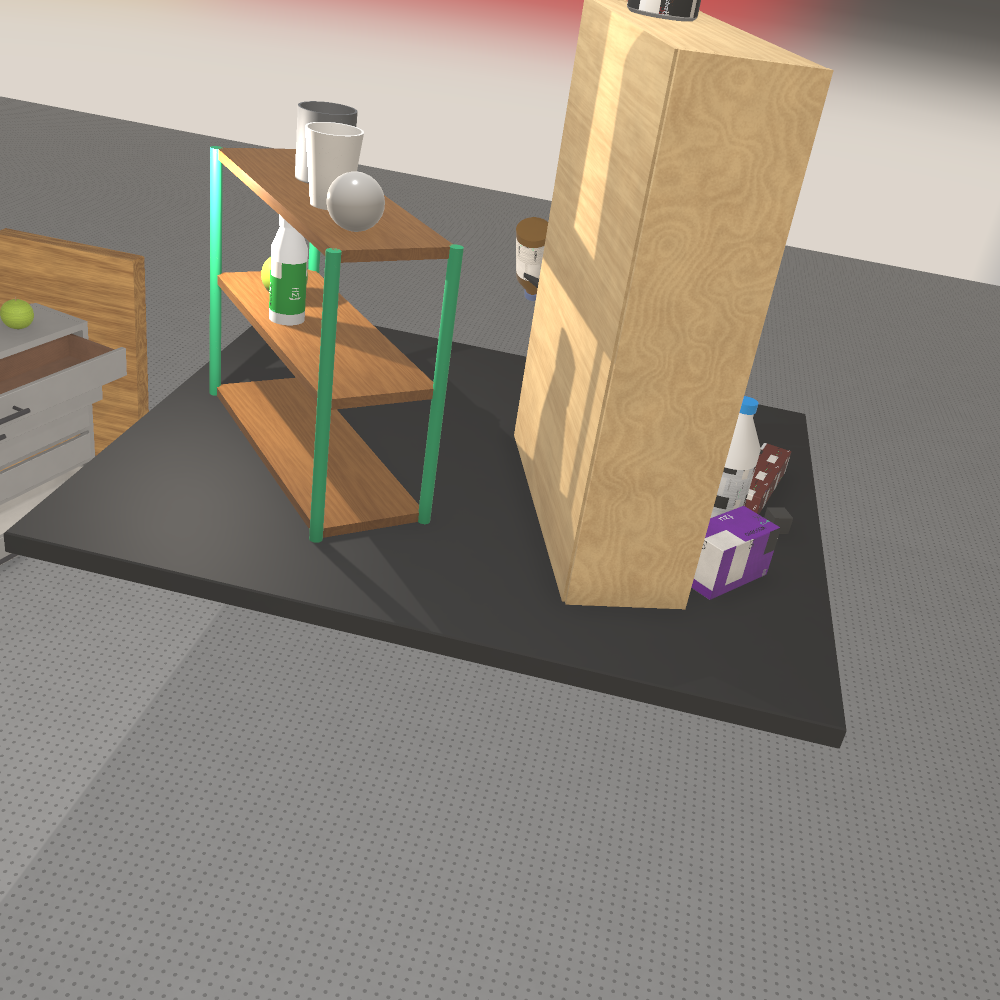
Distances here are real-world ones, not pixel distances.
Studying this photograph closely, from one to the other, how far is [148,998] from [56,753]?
0.556 m

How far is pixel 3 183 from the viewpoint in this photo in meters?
4.847

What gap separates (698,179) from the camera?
1.066 meters

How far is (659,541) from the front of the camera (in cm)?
128.7

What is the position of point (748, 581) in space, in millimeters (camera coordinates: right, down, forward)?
(327, 107, 1416)

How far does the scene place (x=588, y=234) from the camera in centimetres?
129.5

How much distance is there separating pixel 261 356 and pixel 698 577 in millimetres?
870

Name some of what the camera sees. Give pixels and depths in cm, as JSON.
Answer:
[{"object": "box", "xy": [734, 551], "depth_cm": 135.1}, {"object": "bottle", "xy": [530, 252], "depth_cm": 182.1}]

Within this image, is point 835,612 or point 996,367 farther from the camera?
point 996,367

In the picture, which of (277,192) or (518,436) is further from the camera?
(518,436)

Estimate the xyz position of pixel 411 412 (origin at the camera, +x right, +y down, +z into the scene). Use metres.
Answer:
(-0.142, -0.140, 1.721)

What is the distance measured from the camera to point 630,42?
3.800 ft

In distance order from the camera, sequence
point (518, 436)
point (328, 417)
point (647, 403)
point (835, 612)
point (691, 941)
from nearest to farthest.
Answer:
1. point (647, 403)
2. point (328, 417)
3. point (518, 436)
4. point (691, 941)
5. point (835, 612)

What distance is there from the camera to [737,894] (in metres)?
1.905

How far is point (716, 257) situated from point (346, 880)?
4.055 ft

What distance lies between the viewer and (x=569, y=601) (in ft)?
4.319

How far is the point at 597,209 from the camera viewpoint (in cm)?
125.9

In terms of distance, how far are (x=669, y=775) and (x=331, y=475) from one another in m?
1.048
